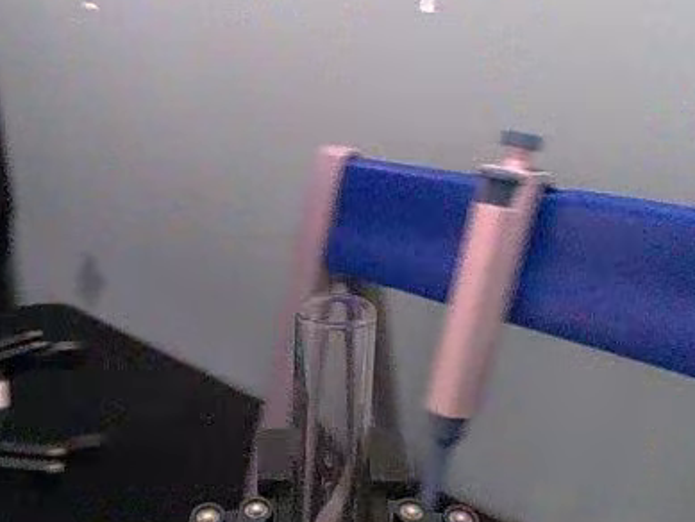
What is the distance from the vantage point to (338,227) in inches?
16.67

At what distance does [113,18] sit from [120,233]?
24.3 cm

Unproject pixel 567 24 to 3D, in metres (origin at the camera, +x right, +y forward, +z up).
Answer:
(0.133, 0.429, 0.144)

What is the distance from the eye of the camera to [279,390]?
17.10 inches

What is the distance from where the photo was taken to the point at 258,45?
603mm

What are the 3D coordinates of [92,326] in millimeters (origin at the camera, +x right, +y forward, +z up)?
(-316, 854, -81)

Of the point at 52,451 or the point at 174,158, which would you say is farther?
the point at 174,158

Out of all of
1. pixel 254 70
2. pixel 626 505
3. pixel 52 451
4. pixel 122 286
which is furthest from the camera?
pixel 122 286

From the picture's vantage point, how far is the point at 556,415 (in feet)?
1.618

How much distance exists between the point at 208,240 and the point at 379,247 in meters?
0.344

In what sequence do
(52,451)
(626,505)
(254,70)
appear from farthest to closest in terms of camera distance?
1. (254,70)
2. (626,505)
3. (52,451)

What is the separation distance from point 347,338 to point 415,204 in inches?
10.21

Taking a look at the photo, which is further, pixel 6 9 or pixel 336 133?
pixel 6 9

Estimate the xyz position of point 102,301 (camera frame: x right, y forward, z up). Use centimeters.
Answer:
(-30.9, 87.1, -5.1)

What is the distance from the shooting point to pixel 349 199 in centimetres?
42.0

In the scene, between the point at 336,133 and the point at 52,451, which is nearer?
the point at 52,451

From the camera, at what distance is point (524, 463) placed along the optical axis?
20.40 inches

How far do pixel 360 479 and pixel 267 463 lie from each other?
0.063 ft

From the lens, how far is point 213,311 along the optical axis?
72.7cm

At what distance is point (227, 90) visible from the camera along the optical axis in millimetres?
639

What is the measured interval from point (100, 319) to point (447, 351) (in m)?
0.647

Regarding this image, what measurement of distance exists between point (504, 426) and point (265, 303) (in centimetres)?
25.6

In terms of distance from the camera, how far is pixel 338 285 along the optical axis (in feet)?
1.472
